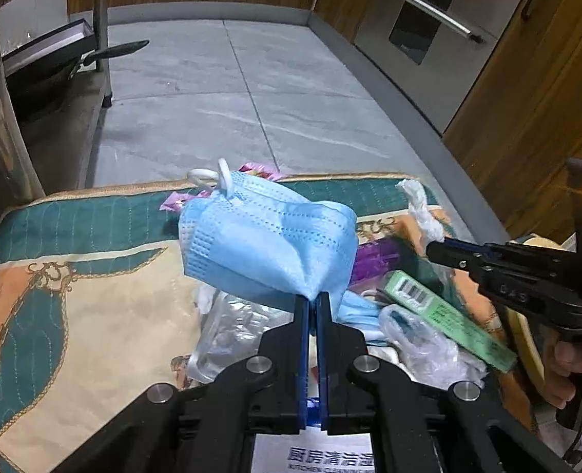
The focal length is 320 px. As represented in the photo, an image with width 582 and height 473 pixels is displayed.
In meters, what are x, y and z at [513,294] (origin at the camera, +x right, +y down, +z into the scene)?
(0.135, 0.037, 0.156)

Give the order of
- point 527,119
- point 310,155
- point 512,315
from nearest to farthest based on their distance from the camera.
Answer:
point 512,315
point 527,119
point 310,155

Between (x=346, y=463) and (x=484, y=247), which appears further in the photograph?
(x=484, y=247)

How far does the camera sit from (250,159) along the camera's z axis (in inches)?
27.32

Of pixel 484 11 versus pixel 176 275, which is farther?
pixel 484 11

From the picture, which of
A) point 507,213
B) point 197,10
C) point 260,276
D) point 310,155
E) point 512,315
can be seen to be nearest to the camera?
point 260,276

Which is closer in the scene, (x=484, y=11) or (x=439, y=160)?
(x=484, y=11)

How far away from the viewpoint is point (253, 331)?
0.208 metres

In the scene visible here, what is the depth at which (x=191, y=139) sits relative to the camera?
693 mm

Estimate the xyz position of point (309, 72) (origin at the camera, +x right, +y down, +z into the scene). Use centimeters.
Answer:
(6.0, -59.2, 103.3)

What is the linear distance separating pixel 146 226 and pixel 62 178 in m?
0.301

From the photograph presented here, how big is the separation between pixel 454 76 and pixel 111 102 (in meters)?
0.927

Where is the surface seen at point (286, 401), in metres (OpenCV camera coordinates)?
(-0.002, 0.040, 0.069)

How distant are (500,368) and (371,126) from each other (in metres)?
0.835

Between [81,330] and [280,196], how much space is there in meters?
0.195

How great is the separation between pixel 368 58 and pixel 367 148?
445 millimetres

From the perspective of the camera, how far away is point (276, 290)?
4.77 inches

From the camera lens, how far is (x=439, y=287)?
0.962ft

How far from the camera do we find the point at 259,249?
0.123 metres

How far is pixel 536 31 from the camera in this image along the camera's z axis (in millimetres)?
399

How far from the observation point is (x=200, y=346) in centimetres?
19.5

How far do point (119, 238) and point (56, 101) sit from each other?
0.555m

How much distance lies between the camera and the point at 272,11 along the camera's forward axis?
126.1 cm
